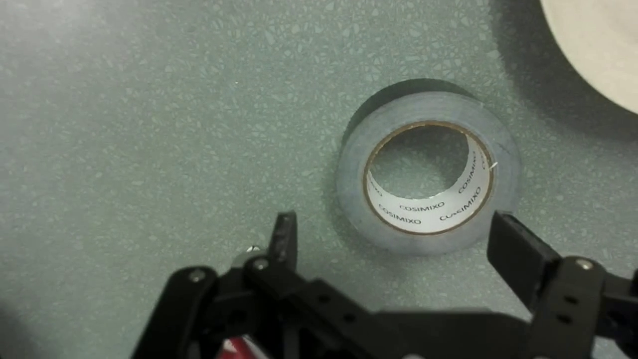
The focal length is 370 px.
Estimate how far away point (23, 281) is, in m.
0.397
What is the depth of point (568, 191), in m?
0.284
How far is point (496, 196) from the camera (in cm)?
23.7
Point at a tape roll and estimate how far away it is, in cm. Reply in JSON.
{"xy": [424, 226], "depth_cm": 26.4}
